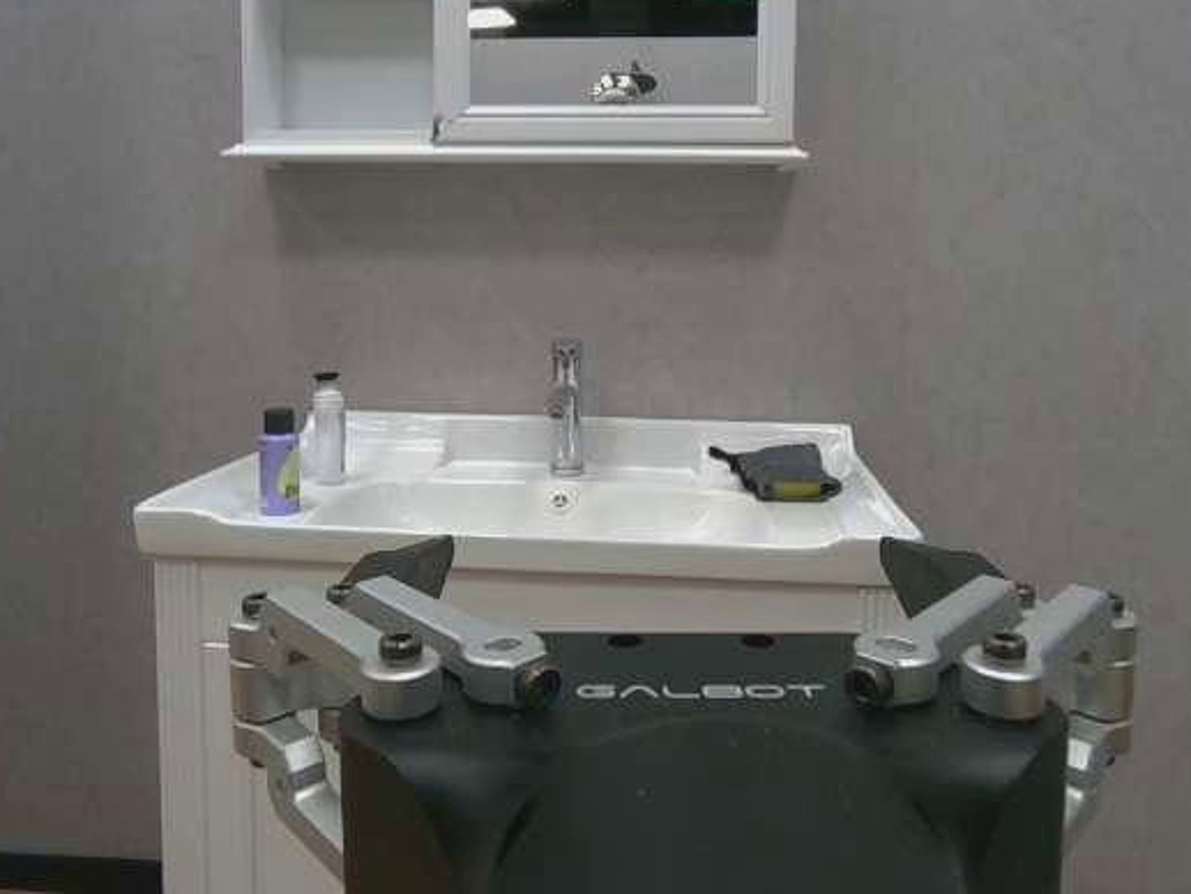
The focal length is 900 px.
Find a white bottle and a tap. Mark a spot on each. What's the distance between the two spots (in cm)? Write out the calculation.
White bottle: pixel (325, 445), depth ~ 118.8 cm
Tap: pixel (567, 466), depth ~ 127.7 cm
Gap across the image ~ 31.7 cm
Depth gap = 127.7 - 118.8 = 8.9 cm
Straight-line distance = sqrt(gap across the image**2 + depth gap**2) = sqrt(31.7**2 + 8.9**2) = 32.9 cm
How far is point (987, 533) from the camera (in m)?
1.322
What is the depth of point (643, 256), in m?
1.323
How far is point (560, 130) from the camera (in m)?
1.201
